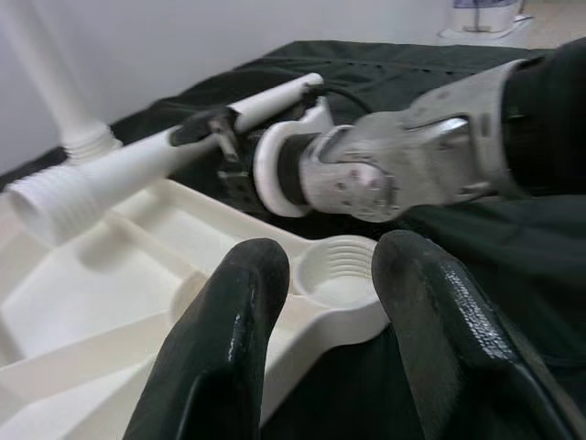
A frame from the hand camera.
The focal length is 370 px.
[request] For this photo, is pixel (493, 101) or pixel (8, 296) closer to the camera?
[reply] pixel (493, 101)
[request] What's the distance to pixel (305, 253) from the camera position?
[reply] It's about 23.3 centimetres away.
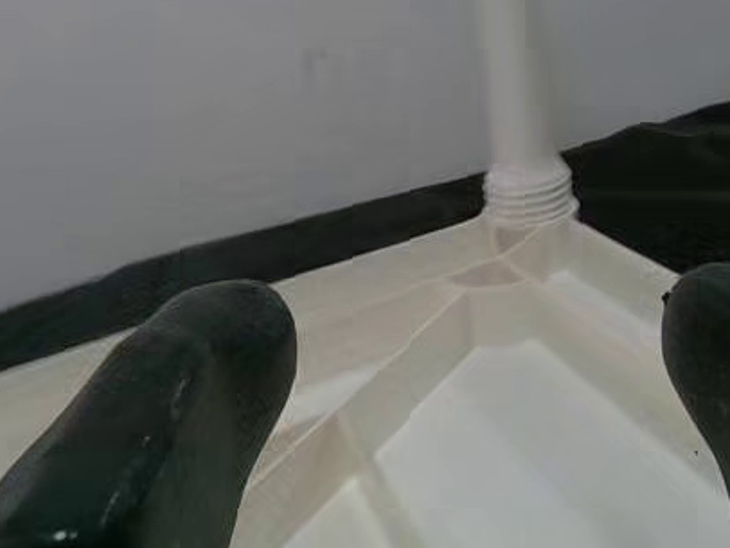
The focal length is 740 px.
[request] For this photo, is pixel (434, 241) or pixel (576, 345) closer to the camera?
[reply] pixel (576, 345)
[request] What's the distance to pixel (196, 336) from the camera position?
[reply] It's about 7.9 centimetres away.
